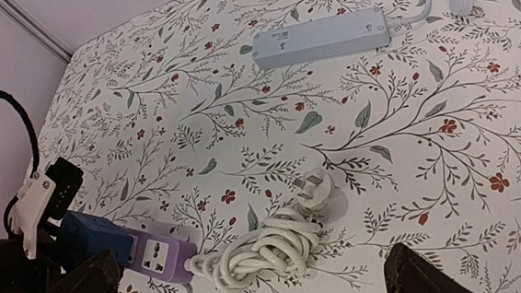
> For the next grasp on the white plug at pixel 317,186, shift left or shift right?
Right
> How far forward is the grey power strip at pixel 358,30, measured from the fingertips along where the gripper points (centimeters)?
28.0 centimeters
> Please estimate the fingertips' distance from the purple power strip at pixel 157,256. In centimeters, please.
25.0 centimeters
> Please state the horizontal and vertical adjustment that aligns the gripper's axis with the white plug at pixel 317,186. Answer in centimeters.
Right 5.8 centimeters, down 8.0 centimeters
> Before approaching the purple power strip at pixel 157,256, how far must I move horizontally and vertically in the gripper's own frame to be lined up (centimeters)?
Left 9.6 centimeters, down 18.1 centimeters
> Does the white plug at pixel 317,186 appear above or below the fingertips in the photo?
Above
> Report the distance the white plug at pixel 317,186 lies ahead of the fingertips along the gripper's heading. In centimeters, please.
14.0 centimeters
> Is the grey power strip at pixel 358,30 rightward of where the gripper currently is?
Yes
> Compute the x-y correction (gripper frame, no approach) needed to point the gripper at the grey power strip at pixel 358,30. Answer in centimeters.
Right 12.7 centimeters, up 2.5 centimeters
